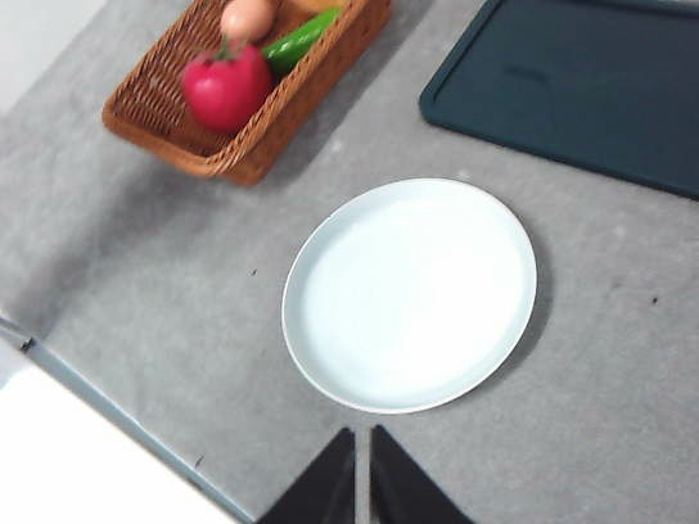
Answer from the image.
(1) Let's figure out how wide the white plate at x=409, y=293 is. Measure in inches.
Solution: 7.3 inches.
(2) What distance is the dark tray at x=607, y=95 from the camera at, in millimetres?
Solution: 437 millimetres.
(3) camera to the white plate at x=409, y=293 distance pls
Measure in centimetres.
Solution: 42.3 centimetres.
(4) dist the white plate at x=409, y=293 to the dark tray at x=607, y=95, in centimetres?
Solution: 21.1 centimetres.
